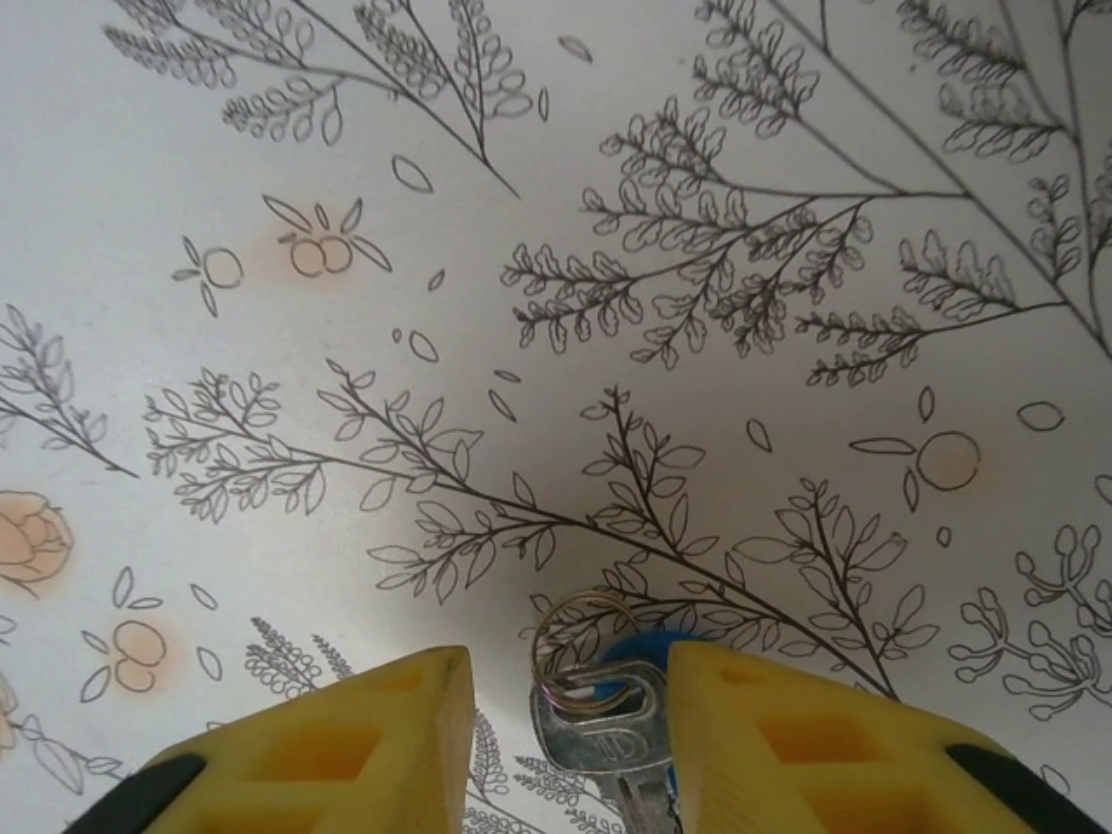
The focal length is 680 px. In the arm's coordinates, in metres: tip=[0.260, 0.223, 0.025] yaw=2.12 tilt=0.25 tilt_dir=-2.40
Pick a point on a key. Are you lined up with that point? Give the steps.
Key: pixel (602, 735)
Where the gripper would land: (572, 625)
Error right in the image ≈ 0.005 m
Error up in the image ≈ -0.019 m
Image right, in the arm's axes = (cos(yaw), sin(yaw)) = (cos(2.12), sin(2.12)) = (-0.522, 0.853)
Image up, in the arm's axes = (-sin(yaw), cos(yaw)) = (-0.853, -0.522)
Move = error right * image right + error up * image up = 0.005 * (-0.522, 0.853) + (-0.019) * (-0.853, -0.522) = (0.014, 0.014) m
New position = tip + move = (0.260, 0.223) + (0.014, 0.014) = (0.274, 0.237) m
Distance to move = sqrt(0.014^2 + 0.014^2) = 0.01980 m
Lined up (within 0.02 m)? 0.01980 < 0.02, so yes
